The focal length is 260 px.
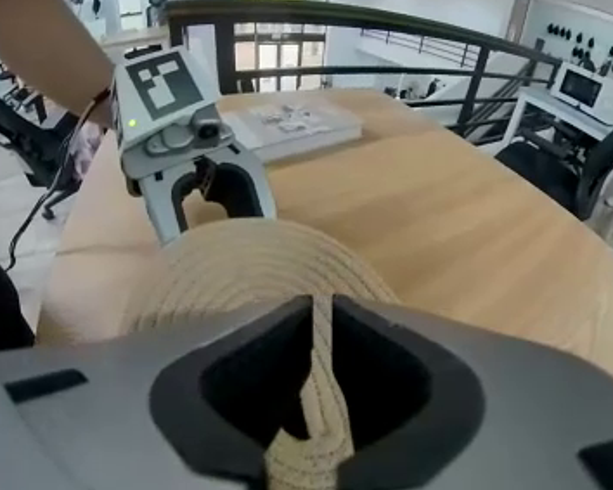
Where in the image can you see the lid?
(317,407)

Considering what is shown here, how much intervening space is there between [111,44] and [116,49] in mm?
61

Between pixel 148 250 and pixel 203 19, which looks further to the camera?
pixel 203 19

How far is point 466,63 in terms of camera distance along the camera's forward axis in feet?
14.714

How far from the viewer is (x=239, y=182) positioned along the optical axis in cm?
25.8

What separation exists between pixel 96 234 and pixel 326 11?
875mm

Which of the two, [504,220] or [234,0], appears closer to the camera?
[504,220]

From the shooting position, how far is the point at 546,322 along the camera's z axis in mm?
252

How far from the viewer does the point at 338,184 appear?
396 millimetres

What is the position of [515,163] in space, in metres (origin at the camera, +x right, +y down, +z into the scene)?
(1.075, -0.357, 1.063)

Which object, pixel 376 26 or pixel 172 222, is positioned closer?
pixel 172 222

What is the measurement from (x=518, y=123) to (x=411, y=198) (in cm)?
168.2

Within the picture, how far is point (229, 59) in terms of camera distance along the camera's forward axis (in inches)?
26.00

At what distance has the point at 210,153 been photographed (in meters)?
0.230

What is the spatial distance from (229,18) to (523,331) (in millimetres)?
930

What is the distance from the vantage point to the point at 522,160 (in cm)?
103.9

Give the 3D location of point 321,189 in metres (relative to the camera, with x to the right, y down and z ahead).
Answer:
(0.022, -0.082, 0.386)

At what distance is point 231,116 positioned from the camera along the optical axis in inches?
18.47
